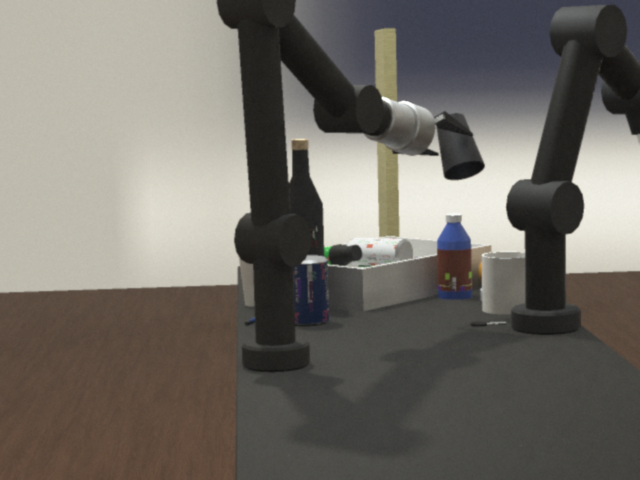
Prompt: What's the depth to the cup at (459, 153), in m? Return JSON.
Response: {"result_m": 2.43}

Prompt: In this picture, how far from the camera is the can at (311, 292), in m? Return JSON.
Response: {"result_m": 2.40}

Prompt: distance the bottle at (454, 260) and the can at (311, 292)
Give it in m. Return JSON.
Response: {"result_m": 0.35}

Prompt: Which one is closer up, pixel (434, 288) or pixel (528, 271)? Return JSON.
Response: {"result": "pixel (528, 271)"}

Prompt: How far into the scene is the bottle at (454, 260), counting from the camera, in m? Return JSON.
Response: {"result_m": 2.63}

